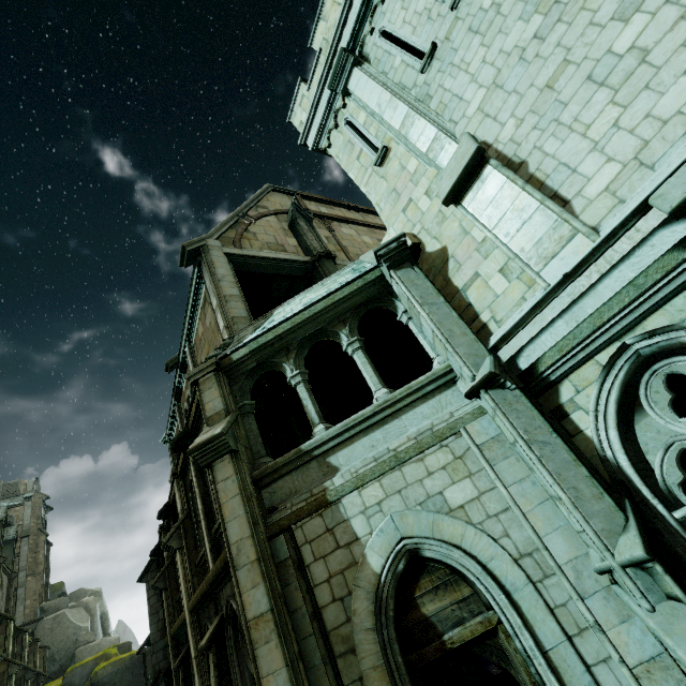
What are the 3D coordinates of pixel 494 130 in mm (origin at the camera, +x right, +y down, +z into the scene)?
(2567, -3601, 5805)

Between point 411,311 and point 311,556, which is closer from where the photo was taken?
point 311,556

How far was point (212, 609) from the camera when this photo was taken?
7422 millimetres

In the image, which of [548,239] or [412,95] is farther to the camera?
[412,95]

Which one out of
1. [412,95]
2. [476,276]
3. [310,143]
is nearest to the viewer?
[476,276]

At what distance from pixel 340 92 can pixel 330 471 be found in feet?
30.6

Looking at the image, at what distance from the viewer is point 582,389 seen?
4789 mm

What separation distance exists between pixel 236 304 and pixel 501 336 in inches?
293

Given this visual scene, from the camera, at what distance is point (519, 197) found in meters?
5.03

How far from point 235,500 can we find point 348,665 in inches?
109

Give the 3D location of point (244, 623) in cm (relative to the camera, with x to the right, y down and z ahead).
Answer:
(-143, 408, 500)

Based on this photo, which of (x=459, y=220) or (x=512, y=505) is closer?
(x=512, y=505)

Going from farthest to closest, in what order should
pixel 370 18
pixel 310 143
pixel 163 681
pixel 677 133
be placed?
pixel 163 681 → pixel 310 143 → pixel 370 18 → pixel 677 133

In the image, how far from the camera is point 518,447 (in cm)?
491

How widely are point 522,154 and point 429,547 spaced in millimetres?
6092

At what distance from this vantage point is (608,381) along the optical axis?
15.0 feet

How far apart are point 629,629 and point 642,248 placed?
4.43 m

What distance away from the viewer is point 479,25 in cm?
609

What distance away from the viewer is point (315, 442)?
6.16m

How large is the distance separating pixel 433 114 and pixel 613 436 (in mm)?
6570

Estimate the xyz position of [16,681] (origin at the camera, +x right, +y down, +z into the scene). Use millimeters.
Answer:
(-23730, 24587, 24938)

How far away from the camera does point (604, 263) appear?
4.22 meters

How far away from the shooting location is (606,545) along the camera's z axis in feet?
13.3
